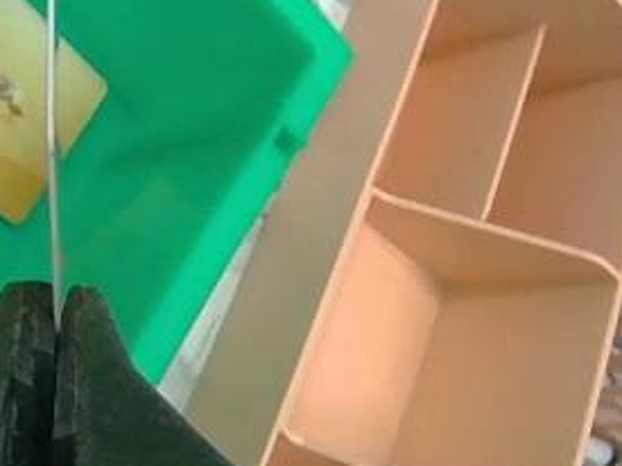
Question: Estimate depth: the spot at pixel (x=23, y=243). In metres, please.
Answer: 0.268 metres

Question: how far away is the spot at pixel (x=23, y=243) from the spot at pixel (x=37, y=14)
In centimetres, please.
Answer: 6.7 centimetres

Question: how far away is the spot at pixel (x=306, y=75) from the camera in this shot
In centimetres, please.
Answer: 24.2 centimetres

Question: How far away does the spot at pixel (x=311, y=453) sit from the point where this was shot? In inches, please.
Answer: 11.0 inches

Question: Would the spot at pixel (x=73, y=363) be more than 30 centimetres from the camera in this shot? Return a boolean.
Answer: False

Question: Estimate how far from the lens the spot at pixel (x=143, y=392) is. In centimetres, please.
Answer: 9.7 centimetres

